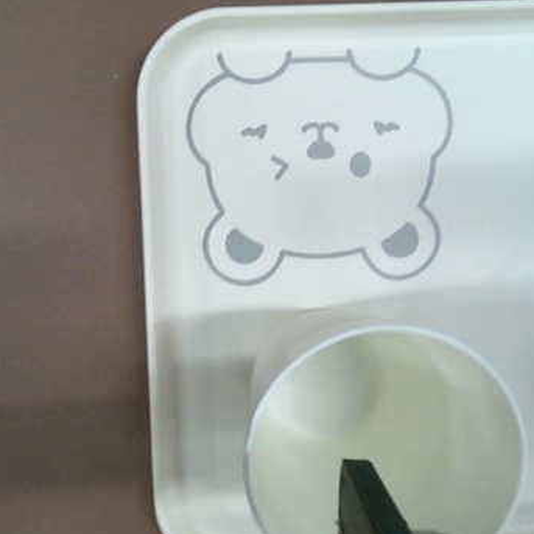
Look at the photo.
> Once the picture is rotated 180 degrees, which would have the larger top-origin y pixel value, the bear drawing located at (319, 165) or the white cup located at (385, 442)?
the bear drawing
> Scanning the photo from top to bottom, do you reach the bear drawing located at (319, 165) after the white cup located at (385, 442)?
no
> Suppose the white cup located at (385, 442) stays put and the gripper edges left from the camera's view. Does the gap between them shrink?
no
